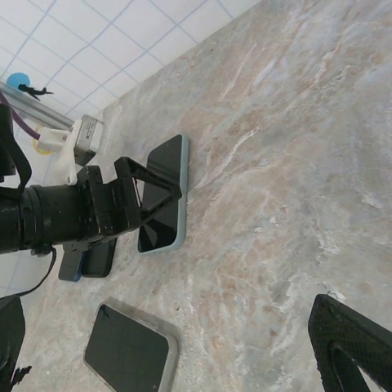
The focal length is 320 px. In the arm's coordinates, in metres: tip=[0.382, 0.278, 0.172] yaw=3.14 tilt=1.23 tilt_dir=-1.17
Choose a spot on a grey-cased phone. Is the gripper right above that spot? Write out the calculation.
Grey-cased phone: pixel (129, 353)
Where the gripper would land: (376, 359)
Offset right in the image ≈ -0.220 m
Offset up in the image ≈ 0.026 m
Image right, in the arm's axes = (cos(yaw), sin(yaw)) = (cos(3.14), sin(3.14)) = (-1.000, 0.002)
Image up, in the arm's axes = (-sin(yaw), cos(yaw)) = (-0.002, -1.000)
Move = offset right · image right + offset up · image up = -0.220 · (-1.000, 0.002) + 0.026 · (-0.002, -1.000) = (0.220, -0.026) m
Goal = tip + move = (0.382, 0.278) + (0.220, -0.026) = (0.602, 0.252) m
Length of the move = √(0.220² + (-0.026)²) = 0.222 m
Lined up (within 0.02 m)? 0.222 ≥ 0.02, so no
